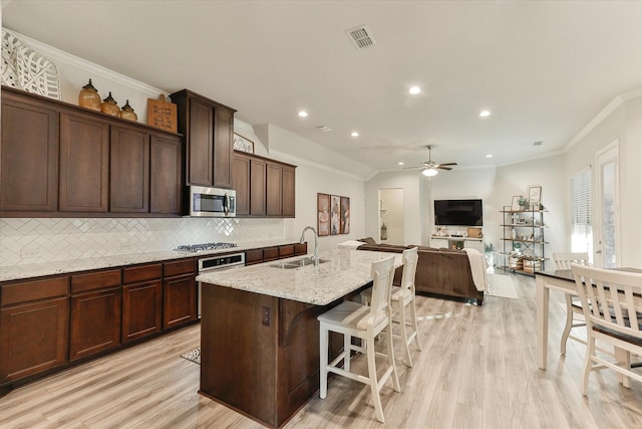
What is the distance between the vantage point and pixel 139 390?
230 cm

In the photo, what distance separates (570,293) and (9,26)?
212 inches

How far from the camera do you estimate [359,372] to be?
2598 mm

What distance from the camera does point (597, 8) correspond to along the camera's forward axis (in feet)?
6.80

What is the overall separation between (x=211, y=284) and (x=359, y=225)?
7137 mm

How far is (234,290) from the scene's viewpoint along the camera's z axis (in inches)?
80.5

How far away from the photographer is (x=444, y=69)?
2.97 metres

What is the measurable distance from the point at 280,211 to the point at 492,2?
165 inches

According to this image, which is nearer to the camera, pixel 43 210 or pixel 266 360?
pixel 266 360

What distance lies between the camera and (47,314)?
2.38 m

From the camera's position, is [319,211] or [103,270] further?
[319,211]

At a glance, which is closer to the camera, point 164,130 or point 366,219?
point 164,130

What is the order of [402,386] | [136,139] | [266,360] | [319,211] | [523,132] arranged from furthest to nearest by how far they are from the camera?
[319,211]
[523,132]
[136,139]
[402,386]
[266,360]

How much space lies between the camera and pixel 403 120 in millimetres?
4512

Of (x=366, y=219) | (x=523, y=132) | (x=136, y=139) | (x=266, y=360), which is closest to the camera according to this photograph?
(x=266, y=360)

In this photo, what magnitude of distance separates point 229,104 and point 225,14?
6.45 feet

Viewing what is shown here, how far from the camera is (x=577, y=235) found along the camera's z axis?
5.66 metres

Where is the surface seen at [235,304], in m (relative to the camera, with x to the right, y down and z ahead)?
(-0.61, 0.64, 2.04)

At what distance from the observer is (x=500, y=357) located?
2.86m

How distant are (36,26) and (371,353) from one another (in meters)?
3.77

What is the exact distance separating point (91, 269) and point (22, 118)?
139cm

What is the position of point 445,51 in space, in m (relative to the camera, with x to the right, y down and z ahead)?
(1.15, -1.50, 2.65)

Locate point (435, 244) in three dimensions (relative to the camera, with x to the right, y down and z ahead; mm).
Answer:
(3457, 906, 8641)
